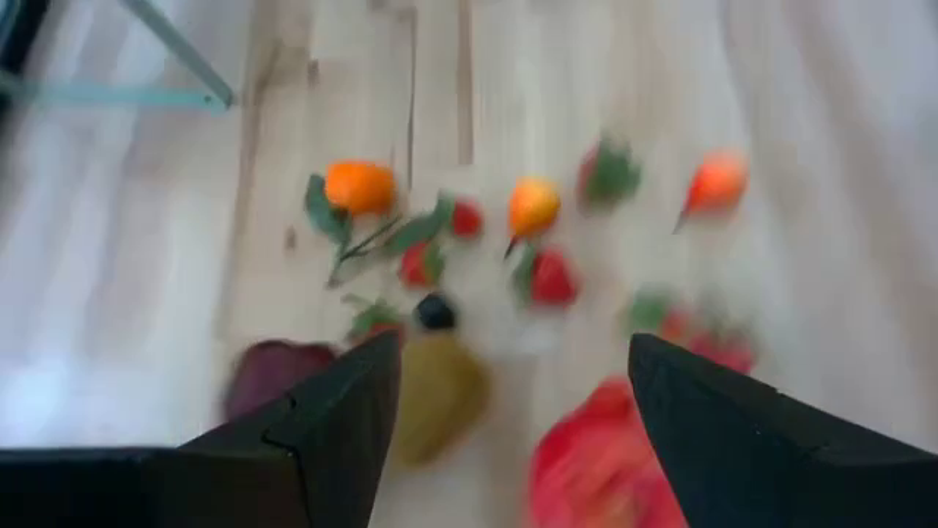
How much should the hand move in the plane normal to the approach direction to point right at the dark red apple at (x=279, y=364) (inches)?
Left 4.1 inches, down 2.6 inches.
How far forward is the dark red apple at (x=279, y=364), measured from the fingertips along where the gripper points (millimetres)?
Approximately 103 millimetres.
